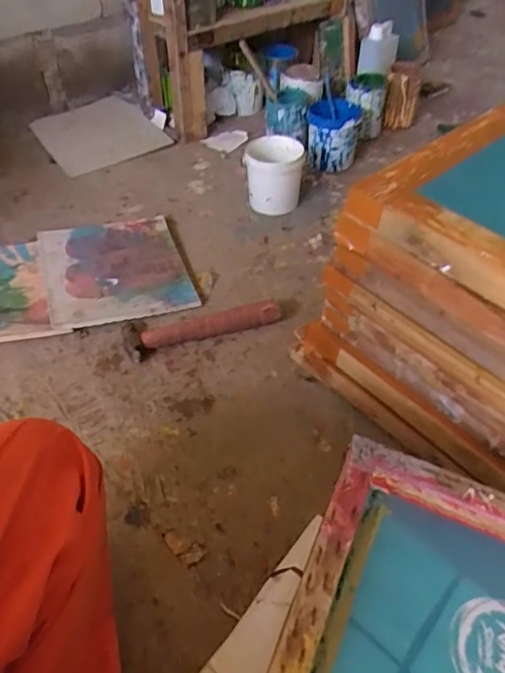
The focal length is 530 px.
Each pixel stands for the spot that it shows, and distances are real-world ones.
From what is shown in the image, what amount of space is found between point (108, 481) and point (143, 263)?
0.430 meters

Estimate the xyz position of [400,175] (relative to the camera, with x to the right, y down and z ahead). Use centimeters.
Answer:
(16.6, -18.0, 59.6)

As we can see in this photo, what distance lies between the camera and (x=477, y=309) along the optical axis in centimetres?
54.2

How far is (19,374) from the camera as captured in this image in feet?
2.710

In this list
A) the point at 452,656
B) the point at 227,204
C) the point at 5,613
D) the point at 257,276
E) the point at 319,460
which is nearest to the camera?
the point at 5,613

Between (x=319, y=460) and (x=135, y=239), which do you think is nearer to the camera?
(x=319, y=460)

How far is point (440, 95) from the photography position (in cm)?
137.4

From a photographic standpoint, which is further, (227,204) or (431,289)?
(227,204)

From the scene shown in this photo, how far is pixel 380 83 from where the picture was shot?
1172 millimetres

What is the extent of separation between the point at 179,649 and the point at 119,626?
0.232 ft

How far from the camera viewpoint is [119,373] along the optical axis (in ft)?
2.717

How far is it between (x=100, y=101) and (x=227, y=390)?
0.918 meters

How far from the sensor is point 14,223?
108.0cm

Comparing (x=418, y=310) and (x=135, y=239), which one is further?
(x=135, y=239)

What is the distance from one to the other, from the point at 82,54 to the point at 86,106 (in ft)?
0.672

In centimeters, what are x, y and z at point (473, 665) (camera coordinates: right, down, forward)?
(18.5, 27.6, 44.5)

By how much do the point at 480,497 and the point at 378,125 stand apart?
0.979 meters

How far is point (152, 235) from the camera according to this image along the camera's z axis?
1025 millimetres

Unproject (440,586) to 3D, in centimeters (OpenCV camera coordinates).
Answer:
(17.3, 23.0, 48.8)

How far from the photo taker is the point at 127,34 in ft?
3.888

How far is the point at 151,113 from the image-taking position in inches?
50.59

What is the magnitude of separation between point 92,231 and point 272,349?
43.6cm

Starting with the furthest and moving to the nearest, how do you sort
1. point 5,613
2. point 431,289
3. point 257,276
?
point 257,276, point 431,289, point 5,613
